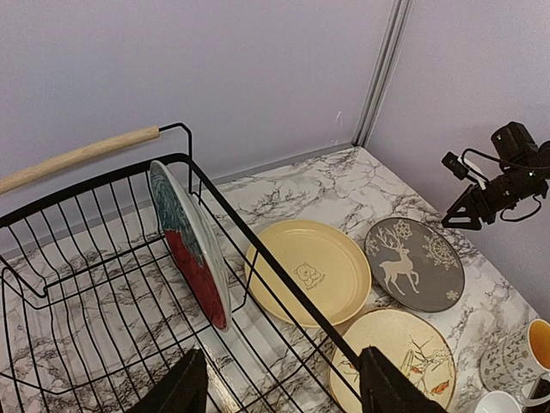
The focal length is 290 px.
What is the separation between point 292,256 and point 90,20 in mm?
479

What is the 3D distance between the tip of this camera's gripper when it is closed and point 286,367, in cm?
29.7

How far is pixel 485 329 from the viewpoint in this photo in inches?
16.23

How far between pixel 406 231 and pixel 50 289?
0.661m

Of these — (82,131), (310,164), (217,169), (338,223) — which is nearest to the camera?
(82,131)

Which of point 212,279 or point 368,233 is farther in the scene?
point 368,233

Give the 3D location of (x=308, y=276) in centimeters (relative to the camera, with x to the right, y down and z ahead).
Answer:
(4.4, 10.1, 45.1)

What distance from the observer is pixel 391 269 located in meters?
0.476

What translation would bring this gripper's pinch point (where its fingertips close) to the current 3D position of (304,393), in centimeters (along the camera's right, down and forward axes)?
(3.0, 18.0, 23.2)

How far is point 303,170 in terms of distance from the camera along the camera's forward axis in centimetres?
65.7

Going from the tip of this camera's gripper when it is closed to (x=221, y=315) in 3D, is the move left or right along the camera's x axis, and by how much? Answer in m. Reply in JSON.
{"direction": "left", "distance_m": 0.063}

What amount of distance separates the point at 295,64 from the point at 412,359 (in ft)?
1.846

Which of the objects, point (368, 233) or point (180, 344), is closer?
point (180, 344)

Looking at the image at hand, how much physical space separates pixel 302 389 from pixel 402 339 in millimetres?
169

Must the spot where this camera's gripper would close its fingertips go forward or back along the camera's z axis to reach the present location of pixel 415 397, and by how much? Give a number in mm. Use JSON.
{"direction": "back", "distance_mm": 35}

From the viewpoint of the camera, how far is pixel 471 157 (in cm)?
54.8

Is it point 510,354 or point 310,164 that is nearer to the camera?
point 510,354

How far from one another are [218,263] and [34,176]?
0.262 meters

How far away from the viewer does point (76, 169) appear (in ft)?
1.321

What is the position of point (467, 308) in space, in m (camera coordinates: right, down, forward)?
(0.346, 0.177, 0.442)

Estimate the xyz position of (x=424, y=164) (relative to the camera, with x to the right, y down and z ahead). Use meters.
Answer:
(0.363, -0.120, 0.661)

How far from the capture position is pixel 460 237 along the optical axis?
57.6 centimetres

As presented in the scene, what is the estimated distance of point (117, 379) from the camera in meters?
0.295

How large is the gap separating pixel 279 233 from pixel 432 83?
0.496m

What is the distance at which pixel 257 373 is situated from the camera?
0.337 meters

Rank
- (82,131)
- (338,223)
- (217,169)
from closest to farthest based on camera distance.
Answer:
(82,131) < (338,223) < (217,169)

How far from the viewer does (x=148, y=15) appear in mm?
323
